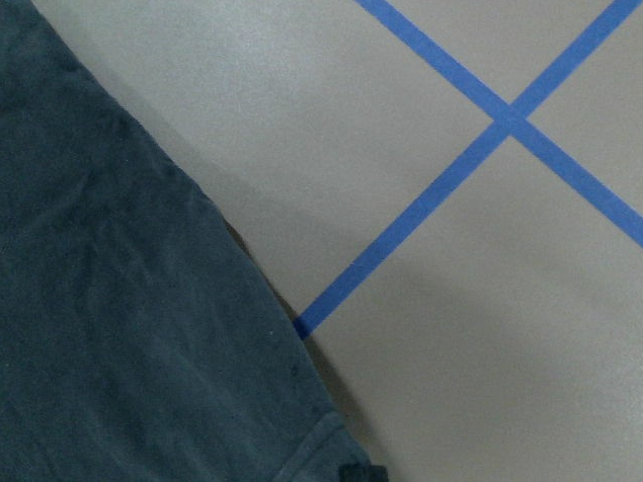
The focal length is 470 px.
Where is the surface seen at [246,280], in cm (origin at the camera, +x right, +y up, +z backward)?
(-3.6, -1.9, -22.7)

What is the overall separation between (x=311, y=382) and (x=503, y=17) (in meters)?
0.20

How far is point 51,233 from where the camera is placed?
0.26m

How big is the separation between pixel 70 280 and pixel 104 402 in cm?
6.7

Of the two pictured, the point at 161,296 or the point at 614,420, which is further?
the point at 161,296

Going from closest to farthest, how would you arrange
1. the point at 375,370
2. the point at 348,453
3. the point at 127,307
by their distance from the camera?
the point at 348,453 < the point at 375,370 < the point at 127,307

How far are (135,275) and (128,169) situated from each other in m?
0.06

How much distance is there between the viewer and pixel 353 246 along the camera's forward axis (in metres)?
0.23

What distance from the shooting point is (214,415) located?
0.728 ft

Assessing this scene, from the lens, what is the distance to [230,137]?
24.7cm

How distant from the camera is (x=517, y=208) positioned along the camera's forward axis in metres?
0.22

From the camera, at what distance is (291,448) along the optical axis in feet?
0.68

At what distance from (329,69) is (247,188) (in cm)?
7.5

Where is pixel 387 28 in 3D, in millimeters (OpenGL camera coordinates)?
(34, 108, -239)

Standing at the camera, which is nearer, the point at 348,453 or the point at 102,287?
the point at 348,453

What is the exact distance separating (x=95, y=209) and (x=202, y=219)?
0.06m

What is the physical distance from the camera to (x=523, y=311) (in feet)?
0.69

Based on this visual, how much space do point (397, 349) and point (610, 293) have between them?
9.7 cm

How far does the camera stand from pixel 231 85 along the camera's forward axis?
251 millimetres

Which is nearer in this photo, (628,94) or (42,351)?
(628,94)

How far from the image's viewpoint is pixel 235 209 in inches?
9.53

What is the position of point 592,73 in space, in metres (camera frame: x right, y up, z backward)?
(0.127, 0.078, -0.217)

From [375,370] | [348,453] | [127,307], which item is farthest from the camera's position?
[127,307]
